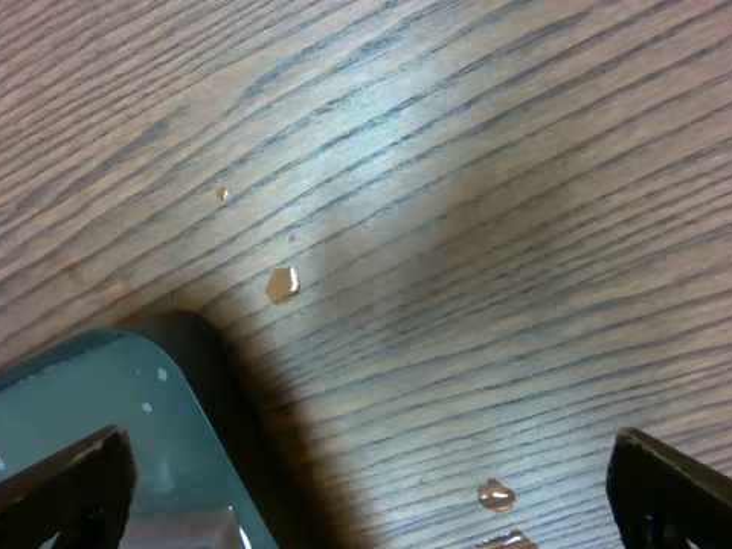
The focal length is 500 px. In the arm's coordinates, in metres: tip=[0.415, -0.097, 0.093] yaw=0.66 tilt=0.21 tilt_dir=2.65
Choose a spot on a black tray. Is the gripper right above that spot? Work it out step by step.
Black tray: pixel (38, 412)
Spot straight below the gripper: (392, 305)
Gap right in the image ≈ -0.153 m
Gap up in the image ≈ -0.053 m
Image right, in the arm's axes = (cos(yaw), sin(yaw)) = (cos(0.66), sin(0.66)) = (0.790, 0.613)
Image up, in the arm's axes = (-sin(yaw), cos(yaw)) = (-0.613, 0.790)
Move = gap right × image right + gap up × image up = -0.153 × (0.790, 0.613) + (-0.053) × (-0.613, 0.790) = (-0.088, -0.136) m
Target = tip + move = (0.415, -0.097) + (-0.088, -0.136) = (0.327, -0.233) m
Distance to move = √((-0.088)² + (-0.136)²) = 0.162 m
Lined up (within 0.02 m)? 0.162 ≥ 0.02, so no
